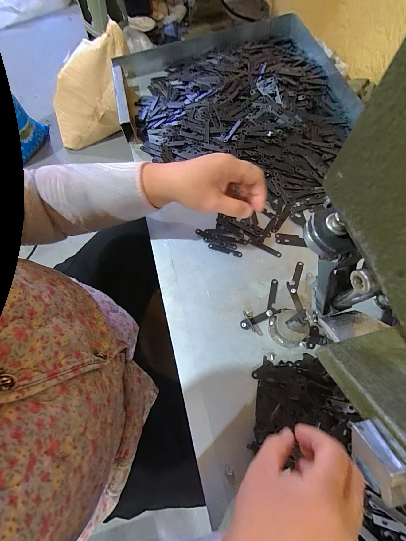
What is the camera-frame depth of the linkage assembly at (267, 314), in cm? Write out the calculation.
Opposite edges: (277, 281), (241, 328)
True size parallel to the image plane ≈ 7.9 cm
Apparent size = √((277 - 241)² + (328 - 281)²) = 59 px
Focal length ≈ 240 px
Distance from the camera = focal length · true size / apparent size = 240 · 7.9 / 59 = 32.1 cm
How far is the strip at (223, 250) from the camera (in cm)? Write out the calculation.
Opposite edges: (207, 245), (242, 255)
True size parallel to the image plane ≈ 5.3 cm
Apparent size = √((242 - 207)² + (255 - 245)²) = 36 px
Distance from the camera = focal length · true size / apparent size = 240 · 5.3 / 36 = 35.3 cm
